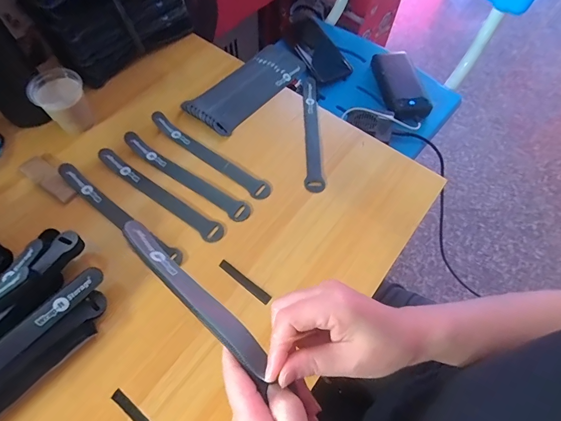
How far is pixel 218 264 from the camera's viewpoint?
15.91 inches

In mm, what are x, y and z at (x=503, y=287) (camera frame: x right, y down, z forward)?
(652, 226, 1021)

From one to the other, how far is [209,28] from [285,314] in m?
0.84

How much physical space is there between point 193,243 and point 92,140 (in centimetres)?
22.0

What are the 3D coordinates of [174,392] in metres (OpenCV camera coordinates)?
(-0.103, 0.179, 0.341)

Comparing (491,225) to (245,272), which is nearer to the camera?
(245,272)

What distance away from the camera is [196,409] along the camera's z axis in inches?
13.24

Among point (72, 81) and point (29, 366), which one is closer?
point (29, 366)

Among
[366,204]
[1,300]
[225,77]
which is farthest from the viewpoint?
[225,77]

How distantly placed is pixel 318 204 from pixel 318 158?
0.243ft

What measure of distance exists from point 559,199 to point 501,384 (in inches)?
54.68

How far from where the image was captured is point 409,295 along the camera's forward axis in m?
0.49

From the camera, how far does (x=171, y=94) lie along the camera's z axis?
0.54m

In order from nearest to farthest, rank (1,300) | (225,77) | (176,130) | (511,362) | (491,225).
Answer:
(511,362)
(1,300)
(176,130)
(225,77)
(491,225)

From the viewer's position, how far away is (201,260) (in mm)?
407

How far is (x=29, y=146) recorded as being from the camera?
48.9 centimetres

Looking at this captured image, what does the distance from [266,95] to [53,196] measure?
1.077 feet

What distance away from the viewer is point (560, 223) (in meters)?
1.23

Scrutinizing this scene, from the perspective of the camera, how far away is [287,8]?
4.387 ft

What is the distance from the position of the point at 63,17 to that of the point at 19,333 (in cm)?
43.3

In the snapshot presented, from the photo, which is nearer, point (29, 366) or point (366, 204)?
point (29, 366)

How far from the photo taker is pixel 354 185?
0.46 meters

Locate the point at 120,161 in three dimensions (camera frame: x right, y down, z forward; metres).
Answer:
(-0.216, -0.066, 0.472)
